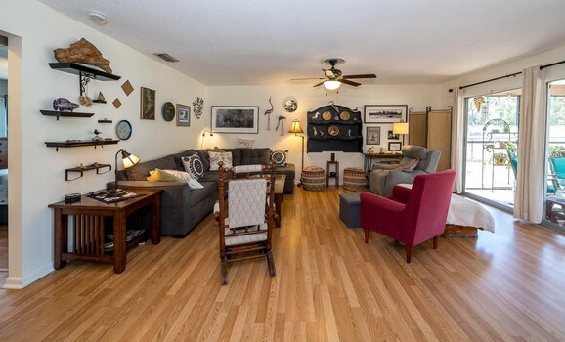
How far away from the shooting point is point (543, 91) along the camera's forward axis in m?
3.99

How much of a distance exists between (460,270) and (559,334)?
0.91 metres

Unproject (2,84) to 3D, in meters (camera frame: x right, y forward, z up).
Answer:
(-6.40, 6.64, 1.98)

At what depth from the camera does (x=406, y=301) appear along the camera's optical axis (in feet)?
7.46

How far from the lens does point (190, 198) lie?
3680 millimetres

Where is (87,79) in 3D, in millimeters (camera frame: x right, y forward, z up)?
(-2136, 3162, 1004)

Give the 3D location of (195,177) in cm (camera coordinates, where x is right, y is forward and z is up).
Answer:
(-150, 496, -11)

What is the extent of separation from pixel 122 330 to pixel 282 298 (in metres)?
1.13

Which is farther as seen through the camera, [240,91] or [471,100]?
[240,91]

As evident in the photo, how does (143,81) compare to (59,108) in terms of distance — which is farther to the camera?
(143,81)

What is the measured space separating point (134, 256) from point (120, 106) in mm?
2005

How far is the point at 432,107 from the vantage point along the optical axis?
684 centimetres

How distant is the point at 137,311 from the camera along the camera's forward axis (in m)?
2.18

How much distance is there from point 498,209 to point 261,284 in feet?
15.5

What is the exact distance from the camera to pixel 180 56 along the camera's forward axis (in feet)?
14.5

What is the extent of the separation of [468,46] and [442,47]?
331 millimetres

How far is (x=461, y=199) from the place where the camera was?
3.72m

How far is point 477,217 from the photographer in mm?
3513

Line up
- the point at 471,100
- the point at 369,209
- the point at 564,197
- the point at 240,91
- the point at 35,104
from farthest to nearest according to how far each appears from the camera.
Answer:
1. the point at 240,91
2. the point at 471,100
3. the point at 564,197
4. the point at 369,209
5. the point at 35,104

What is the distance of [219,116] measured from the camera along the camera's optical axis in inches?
283

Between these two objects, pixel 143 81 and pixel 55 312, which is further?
pixel 143 81

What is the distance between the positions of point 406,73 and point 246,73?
3.14 meters

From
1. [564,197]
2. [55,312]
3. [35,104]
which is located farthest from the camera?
[564,197]
